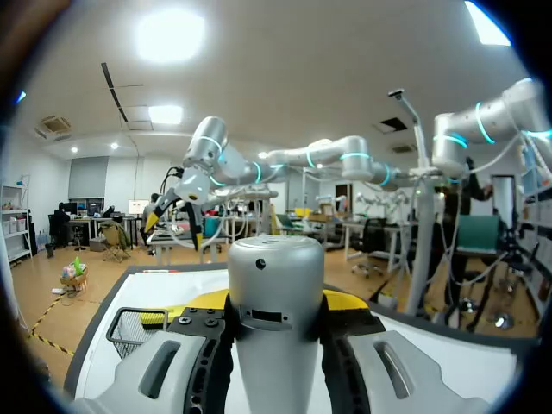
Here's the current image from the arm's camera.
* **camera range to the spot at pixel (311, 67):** 1.6 meters
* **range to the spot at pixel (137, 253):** 3.1 meters
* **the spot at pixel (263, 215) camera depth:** 2.4 meters
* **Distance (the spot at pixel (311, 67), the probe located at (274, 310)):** 2.3 meters
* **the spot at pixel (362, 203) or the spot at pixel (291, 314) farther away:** the spot at pixel (362, 203)
